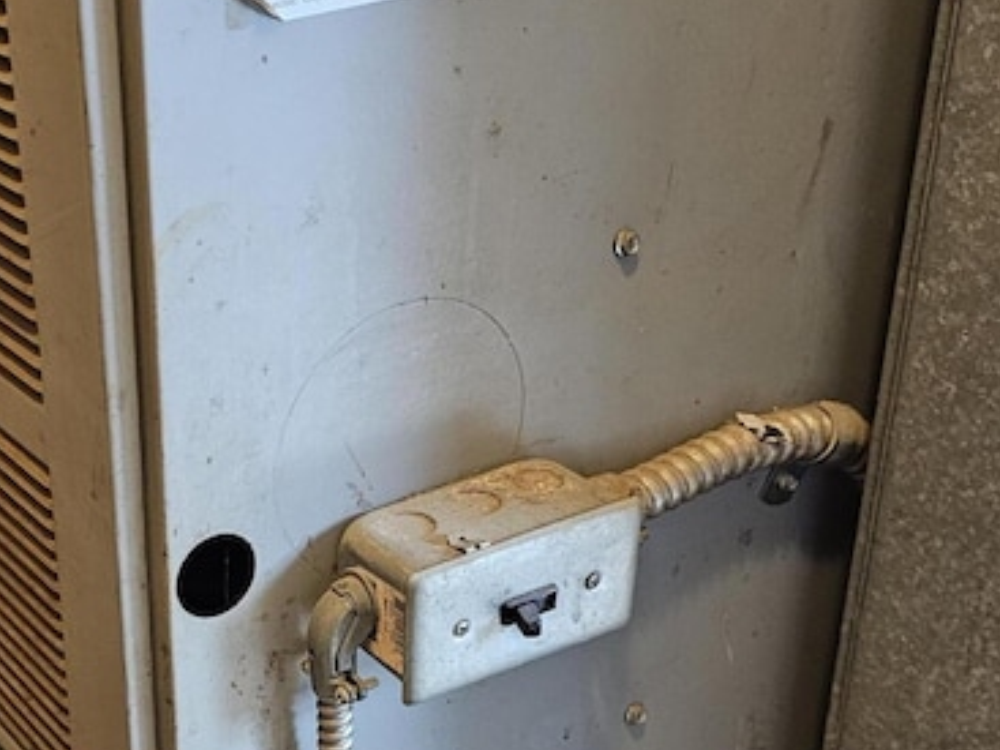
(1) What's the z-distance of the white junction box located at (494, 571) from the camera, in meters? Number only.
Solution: 0.96
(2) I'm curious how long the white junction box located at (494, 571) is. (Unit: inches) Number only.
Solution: 4
